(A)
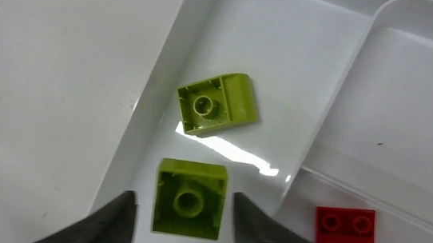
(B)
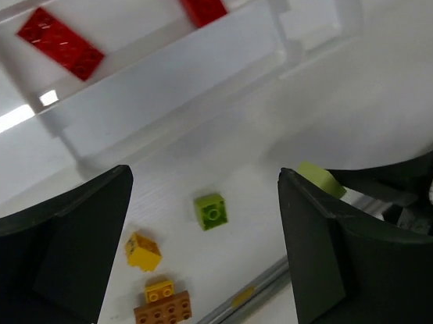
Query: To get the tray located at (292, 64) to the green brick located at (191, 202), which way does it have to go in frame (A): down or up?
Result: down
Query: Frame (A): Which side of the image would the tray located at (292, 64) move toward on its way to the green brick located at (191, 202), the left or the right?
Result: left
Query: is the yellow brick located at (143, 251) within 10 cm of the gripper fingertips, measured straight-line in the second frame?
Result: no
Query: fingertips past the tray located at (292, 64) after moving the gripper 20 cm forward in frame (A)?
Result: yes
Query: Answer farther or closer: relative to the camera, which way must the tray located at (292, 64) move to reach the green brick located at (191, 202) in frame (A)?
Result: closer
